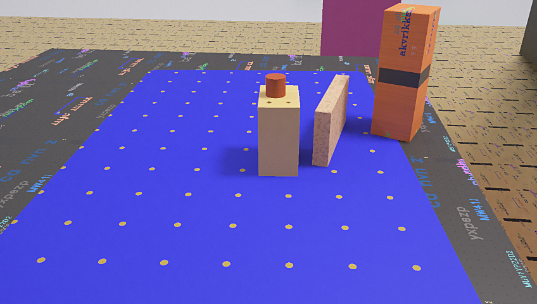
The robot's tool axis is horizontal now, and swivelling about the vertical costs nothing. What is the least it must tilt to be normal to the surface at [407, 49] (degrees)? 0
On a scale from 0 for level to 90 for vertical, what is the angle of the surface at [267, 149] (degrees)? 90
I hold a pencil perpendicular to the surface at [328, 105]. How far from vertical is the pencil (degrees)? 0
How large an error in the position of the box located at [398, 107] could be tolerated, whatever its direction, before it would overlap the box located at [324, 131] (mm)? 36
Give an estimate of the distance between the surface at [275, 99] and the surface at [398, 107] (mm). 166
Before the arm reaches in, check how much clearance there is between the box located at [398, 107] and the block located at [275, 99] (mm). 103
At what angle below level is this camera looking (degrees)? 27
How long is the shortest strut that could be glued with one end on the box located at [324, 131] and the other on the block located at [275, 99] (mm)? 16
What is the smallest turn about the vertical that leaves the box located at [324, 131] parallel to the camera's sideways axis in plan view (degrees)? 73
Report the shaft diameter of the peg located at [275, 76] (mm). 21
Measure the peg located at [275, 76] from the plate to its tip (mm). 20
